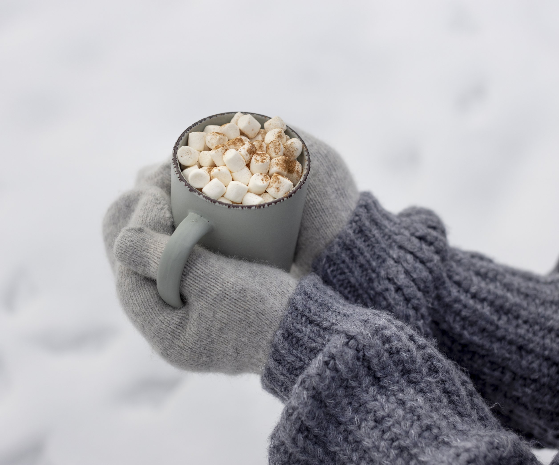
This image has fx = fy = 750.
object width the pile of marshmallows:
2.9 inches
the gray ceramic mug grip opening:
3.6 inches
width of the dark speckled rim @ (230, 205):
3.3 inches
the mug handle width across:
0.6 inches
the dark speckled rim @ (230, 205) observed depth:
17.6 inches
the mug handle camera distance:
17.9 inches
